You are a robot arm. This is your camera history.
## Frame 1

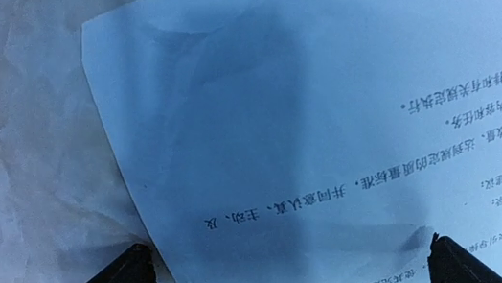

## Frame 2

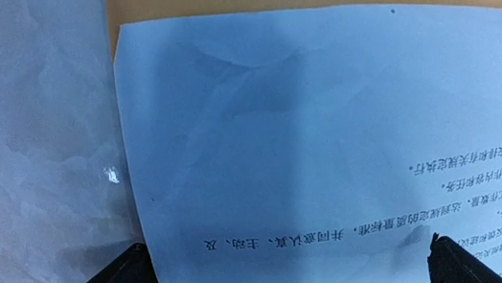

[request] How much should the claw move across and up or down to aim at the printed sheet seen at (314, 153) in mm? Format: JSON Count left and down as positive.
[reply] {"left_mm": -6, "down_mm": -31}
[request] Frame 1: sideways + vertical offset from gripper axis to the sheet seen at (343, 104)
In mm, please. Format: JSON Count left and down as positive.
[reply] {"left_mm": -14, "down_mm": -43}
